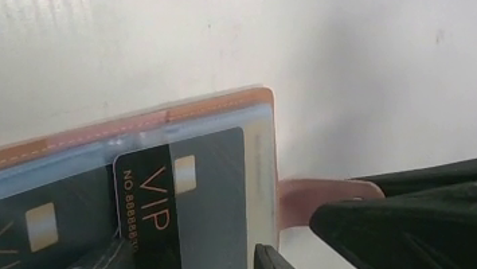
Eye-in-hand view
Which way is the black VIP card at (0, 248) from the gripper, left or right? Answer: left
Estimate the camera's range to the black VIP card at (0, 248). Round it. Answer: approx. 12 centimetres
